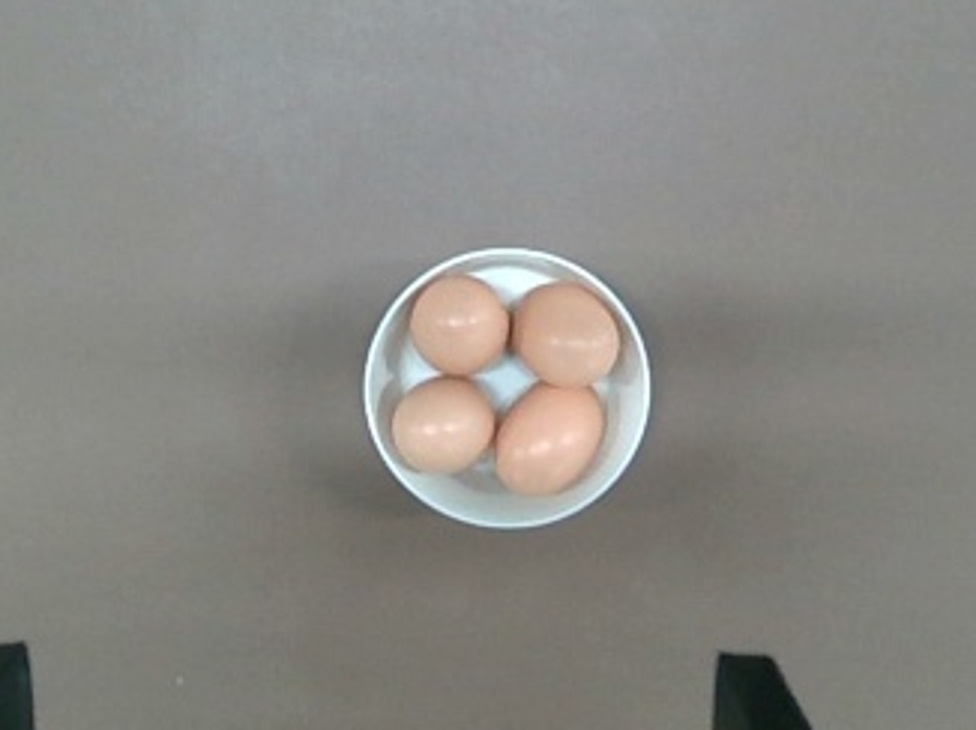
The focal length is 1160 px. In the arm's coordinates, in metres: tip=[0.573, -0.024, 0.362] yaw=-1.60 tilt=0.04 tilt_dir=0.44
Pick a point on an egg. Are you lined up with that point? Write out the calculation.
Egg: pixel (555, 429)
Spot straight below the gripper: (440, 340)
Error right in the image ≈ 0.047 m
Error up in the image ≈ -0.040 m
Image right, in the arm's axes = (cos(yaw), sin(yaw)) = (cos(-1.60), sin(-1.60)) = (-0.029, -1.000)
Image up, in the arm's axes = (-sin(yaw), cos(yaw)) = (1.000, -0.029)
Move = error right · image right + error up · image up = 0.047 · (-0.029, -1.000) + (-0.040) · (1.000, -0.029) = (-0.041, -0.046) m
Target = tip + move = (0.573, -0.024) + (-0.041, -0.046) = (0.532, -0.070) m
Length of the move = √((-0.041)² + (-0.046)²) = 0.062 m
Lined up (within 0.02 m)? 0.062 ≥ 0.02, so no
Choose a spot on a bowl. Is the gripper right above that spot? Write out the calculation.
Bowl: pixel (468, 498)
Spot straight below the gripper: (440, 340)
Error right in the image ≈ 0.011 m
Error up in the image ≈ -0.072 m
Image right, in the arm's axes = (cos(yaw), sin(yaw)) = (cos(-1.60), sin(-1.60)) = (-0.029, -1.000)
Image up, in the arm's axes = (-sin(yaw), cos(yaw)) = (1.000, -0.029)
Move = error right · image right + error up · image up = 0.011 · (-0.029, -1.000) + (-0.072) · (1.000, -0.029) = (-0.072, -0.009) m
Target = tip + move = (0.573, -0.024) + (-0.072, -0.009) = (0.501, -0.033) m
Length of the move = √((-0.072)² + (-0.009)²) = 0.073 m
Lined up (within 0.02 m)? 0.073 ≥ 0.02, so no
